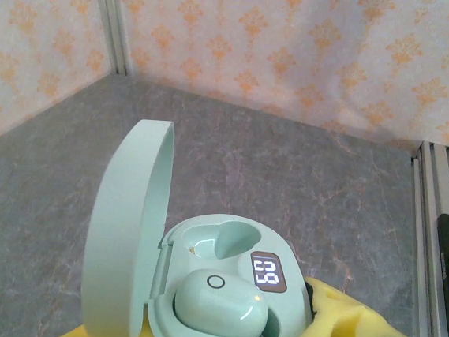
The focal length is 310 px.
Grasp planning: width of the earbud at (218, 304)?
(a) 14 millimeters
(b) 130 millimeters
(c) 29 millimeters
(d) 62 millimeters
a

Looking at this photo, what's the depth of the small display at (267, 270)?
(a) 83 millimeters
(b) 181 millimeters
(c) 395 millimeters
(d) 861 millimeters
a

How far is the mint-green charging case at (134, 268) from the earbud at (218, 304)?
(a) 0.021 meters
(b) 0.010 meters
a

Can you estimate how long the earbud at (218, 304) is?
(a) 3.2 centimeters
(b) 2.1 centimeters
b

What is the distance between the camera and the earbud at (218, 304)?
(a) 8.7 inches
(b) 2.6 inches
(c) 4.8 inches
b

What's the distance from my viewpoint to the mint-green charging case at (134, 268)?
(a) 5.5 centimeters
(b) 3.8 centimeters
a

